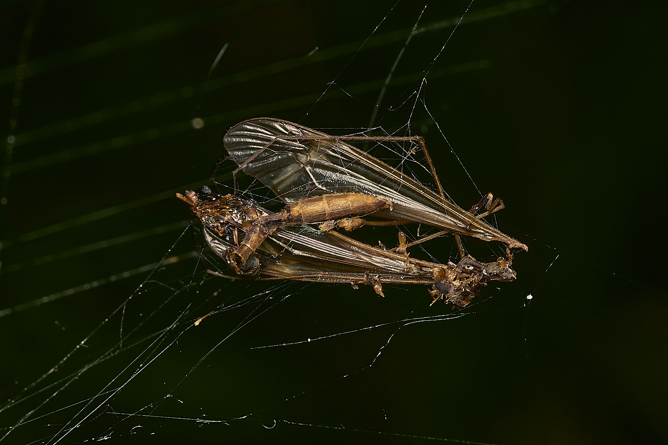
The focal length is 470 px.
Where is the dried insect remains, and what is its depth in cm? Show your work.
Pixel: (337, 204)
Edge pixels: (177, 196), (524, 248)
Apparent span = √((524 − 177)² + (248 − 196)²) = 351 px
Real span ≈ 2.0 cm
Depth = focal length × real span ÷ apparent span = 470 × 2.0 ÷ 351 = 2.7 cm
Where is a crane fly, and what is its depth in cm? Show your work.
Pixel: (329, 254)
Edge pixels: (177, 196), (514, 278)
Apparent span = √((514 − 177)² + (278 − 196)²) = 347 px
Real span ≈ 2.0 cm
Depth = focal length × real span ÷ apparent span = 470 × 2.0 ÷ 347 = 2.7 cm
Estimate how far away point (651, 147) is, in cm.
2.7
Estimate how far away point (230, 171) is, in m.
0.029
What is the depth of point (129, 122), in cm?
2.9
